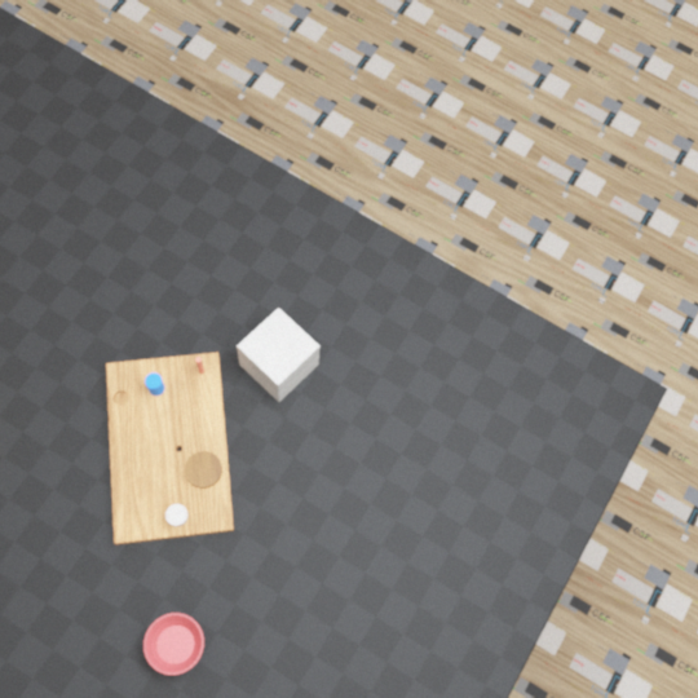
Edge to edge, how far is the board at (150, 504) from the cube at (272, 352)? 0.020 meters
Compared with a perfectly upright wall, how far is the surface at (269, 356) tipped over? 90 degrees
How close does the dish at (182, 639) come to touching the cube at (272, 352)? 0.218 meters
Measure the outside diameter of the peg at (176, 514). 0.019 meters
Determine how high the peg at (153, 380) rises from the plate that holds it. 0.024 meters
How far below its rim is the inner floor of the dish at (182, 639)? 0.013 meters
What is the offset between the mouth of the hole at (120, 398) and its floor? 0.005 meters
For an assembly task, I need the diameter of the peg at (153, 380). 0.016 meters
